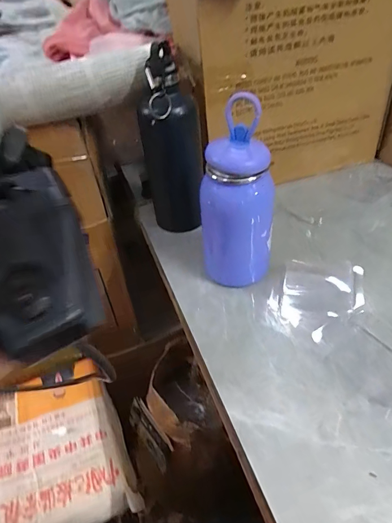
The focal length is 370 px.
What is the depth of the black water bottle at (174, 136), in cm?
45.9
